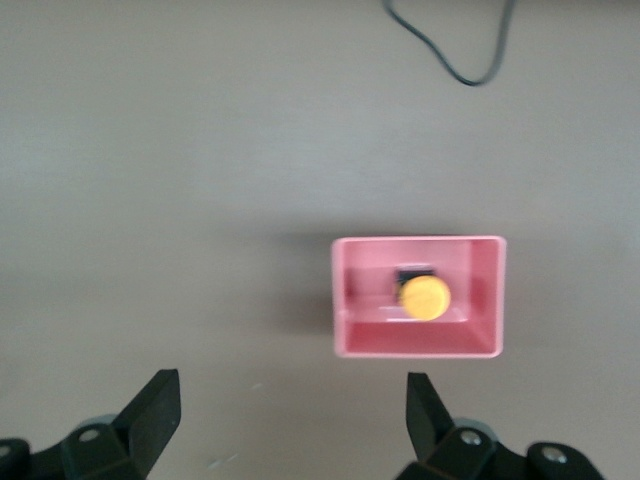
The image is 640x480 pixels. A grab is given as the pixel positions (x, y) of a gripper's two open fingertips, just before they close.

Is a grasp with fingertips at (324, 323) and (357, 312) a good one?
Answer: Yes

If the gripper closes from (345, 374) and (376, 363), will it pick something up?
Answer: No

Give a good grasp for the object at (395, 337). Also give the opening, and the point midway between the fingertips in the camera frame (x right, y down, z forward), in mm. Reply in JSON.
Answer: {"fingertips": [[384, 318], [386, 364]], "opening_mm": 48, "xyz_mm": [62, 99, 382]}

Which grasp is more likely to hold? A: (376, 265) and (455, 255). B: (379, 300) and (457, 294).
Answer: B

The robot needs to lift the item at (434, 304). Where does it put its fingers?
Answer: [[391, 308], [446, 272]]

